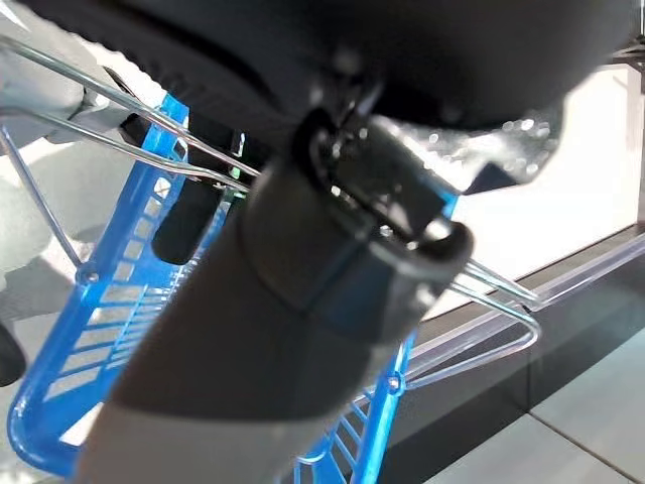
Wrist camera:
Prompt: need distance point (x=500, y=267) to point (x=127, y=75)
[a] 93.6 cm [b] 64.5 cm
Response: a

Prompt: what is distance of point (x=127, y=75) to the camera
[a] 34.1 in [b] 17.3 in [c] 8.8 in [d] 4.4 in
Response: b

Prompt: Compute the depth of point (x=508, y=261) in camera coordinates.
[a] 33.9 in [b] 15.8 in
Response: a

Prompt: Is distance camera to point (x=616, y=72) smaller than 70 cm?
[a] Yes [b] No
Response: b

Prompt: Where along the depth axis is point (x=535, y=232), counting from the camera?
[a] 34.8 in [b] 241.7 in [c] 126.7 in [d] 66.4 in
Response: a

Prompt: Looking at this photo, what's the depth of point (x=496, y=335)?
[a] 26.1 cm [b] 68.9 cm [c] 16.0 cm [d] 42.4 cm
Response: b

